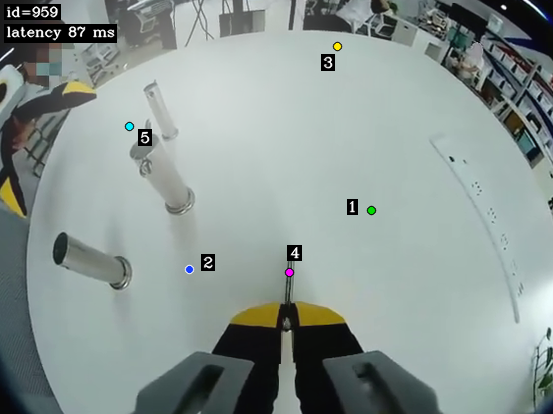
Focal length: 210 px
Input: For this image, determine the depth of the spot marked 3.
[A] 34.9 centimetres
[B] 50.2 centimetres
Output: [A] 34.9 centimetres
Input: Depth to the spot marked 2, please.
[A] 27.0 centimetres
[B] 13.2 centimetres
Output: [B] 13.2 centimetres
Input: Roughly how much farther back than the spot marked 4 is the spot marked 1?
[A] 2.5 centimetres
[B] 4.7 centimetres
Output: [A] 2.5 centimetres
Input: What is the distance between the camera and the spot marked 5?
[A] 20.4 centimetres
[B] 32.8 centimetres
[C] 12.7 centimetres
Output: [A] 20.4 centimetres
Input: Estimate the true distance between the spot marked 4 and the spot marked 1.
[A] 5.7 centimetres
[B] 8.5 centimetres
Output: [B] 8.5 centimetres
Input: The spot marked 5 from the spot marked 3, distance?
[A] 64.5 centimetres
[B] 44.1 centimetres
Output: [B] 44.1 centimetres
